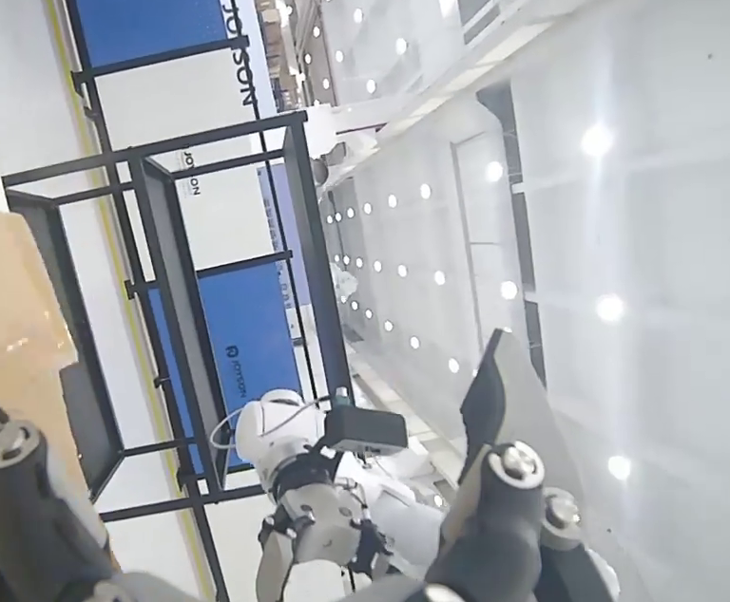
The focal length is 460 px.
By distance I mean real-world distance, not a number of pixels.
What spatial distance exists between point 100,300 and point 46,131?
3.187 ft

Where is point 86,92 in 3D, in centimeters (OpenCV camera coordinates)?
(-174.8, -134.5, 261.1)

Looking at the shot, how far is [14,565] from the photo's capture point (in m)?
0.055

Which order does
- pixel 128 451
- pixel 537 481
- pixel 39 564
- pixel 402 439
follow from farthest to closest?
pixel 128 451 → pixel 402 439 → pixel 537 481 → pixel 39 564

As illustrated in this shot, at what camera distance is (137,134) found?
2731 mm

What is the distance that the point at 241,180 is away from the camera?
9.502 ft

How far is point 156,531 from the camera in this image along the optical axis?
2376 mm

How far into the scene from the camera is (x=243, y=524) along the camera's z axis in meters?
3.067

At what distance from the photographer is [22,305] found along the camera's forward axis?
24.8 cm

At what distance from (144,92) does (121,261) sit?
1.115 m

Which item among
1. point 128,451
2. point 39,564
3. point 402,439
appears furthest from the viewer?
point 128,451

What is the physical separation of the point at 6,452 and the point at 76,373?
1.286 metres

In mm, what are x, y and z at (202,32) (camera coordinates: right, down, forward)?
(-987, -1678, 2701)

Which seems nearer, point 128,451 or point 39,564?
point 39,564

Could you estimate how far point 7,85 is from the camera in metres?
1.760

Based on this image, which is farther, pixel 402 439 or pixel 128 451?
pixel 128 451

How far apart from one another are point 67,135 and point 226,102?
3.269 ft

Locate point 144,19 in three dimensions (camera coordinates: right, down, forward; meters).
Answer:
(-1.331, -1.754, 2.601)

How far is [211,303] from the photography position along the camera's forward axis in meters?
2.994

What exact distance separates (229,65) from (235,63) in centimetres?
3.8

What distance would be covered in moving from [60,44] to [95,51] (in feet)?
0.680

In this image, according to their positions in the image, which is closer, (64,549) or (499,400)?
(64,549)

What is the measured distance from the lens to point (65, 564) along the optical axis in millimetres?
55
